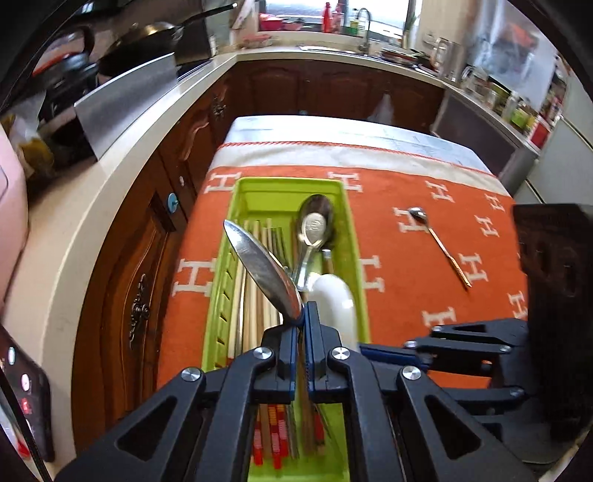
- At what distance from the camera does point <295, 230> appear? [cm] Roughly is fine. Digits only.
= 26
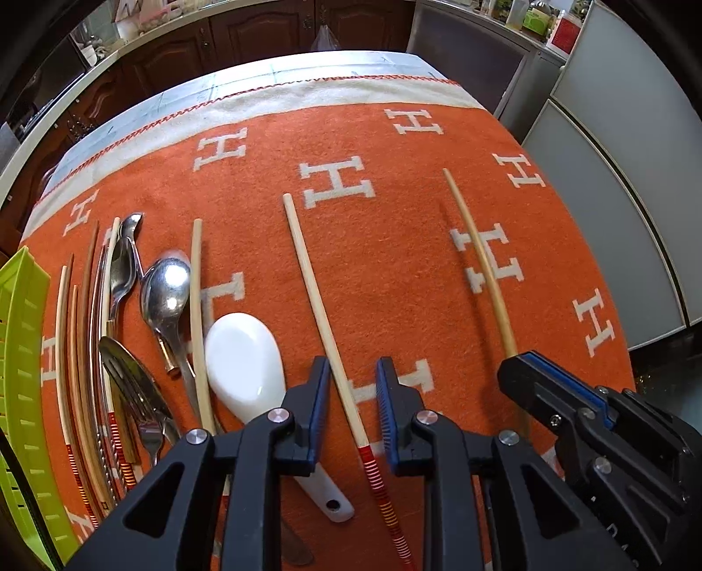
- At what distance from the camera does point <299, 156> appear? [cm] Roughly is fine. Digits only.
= 18
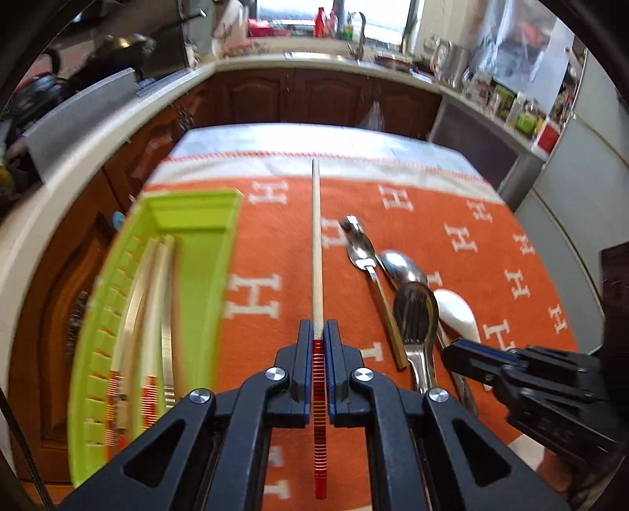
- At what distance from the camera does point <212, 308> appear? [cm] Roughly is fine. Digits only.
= 15
